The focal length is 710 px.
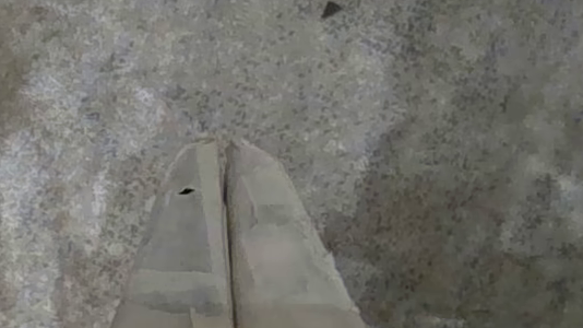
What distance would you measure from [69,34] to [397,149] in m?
0.250

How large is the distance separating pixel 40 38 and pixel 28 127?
0.211 ft

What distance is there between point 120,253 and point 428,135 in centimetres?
23.9

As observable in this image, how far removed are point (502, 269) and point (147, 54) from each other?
0.999 ft

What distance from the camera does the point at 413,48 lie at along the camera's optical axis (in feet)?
1.730

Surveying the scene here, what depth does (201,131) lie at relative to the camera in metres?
0.510

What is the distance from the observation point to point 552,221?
1.831 ft

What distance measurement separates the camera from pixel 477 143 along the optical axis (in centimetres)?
54.2

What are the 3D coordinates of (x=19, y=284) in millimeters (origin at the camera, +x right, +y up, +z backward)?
(-205, -91, -504)

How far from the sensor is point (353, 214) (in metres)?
0.536

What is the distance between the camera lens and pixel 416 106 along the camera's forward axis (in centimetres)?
53.3

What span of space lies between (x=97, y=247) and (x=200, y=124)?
4.70 inches

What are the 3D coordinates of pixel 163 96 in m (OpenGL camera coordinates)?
(-0.094, 0.048, -0.505)

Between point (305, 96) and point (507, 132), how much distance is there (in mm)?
146

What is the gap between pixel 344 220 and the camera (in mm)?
536

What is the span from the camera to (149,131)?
1.662ft

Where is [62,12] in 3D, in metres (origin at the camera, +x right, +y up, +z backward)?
(-0.163, 0.108, -0.487)

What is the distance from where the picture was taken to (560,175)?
0.554 meters
